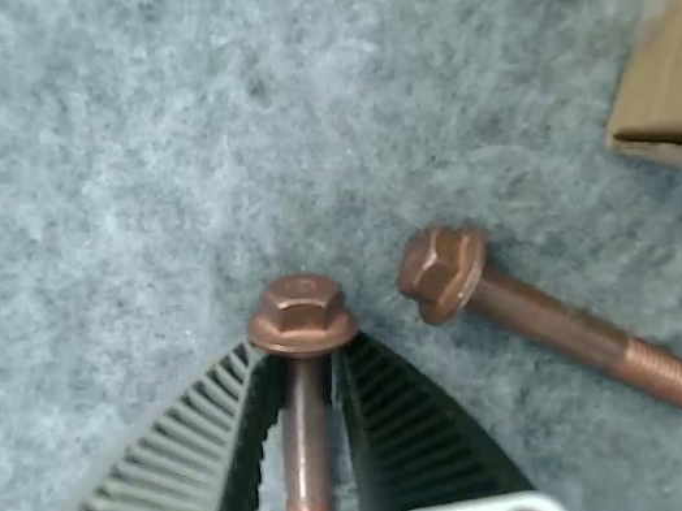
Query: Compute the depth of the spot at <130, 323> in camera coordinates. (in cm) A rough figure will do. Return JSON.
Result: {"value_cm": 13}
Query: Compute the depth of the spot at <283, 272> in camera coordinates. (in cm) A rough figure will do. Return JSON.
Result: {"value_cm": 13}
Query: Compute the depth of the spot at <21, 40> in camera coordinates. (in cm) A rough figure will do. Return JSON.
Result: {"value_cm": 12}
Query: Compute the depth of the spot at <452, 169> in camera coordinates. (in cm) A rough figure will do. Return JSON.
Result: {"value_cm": 12}
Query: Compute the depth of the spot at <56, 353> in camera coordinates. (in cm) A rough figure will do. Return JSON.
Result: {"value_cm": 13}
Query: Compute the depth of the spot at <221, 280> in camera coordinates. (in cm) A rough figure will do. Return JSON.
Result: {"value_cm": 13}
